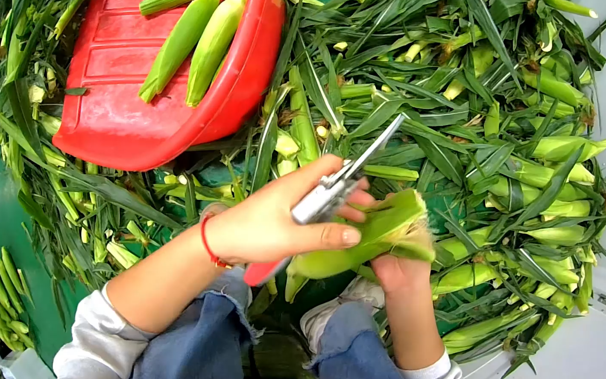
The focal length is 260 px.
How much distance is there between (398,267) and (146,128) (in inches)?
18.26

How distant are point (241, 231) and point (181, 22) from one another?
1.299 feet

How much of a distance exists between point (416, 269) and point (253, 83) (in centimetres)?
33.6

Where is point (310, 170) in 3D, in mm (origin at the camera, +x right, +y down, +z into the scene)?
(6, -16, 214)

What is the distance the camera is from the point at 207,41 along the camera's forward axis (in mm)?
359

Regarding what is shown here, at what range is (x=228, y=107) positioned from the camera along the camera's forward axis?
1.134 ft

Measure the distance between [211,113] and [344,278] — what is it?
0.481m

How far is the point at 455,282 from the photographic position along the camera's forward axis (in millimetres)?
502

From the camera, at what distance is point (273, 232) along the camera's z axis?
0.607ft

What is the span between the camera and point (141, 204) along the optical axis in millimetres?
439

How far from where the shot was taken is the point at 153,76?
37.1cm

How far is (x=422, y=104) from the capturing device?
42.0 cm

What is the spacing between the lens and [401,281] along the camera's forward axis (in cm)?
27.3

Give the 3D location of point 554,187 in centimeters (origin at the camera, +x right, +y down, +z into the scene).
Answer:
(53.3, 0.4, 37.1)

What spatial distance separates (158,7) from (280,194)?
480 millimetres

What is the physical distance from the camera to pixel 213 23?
1.142ft

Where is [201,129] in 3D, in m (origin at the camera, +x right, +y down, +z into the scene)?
(-0.112, -0.063, 0.266)

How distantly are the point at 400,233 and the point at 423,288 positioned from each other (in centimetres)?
7.7
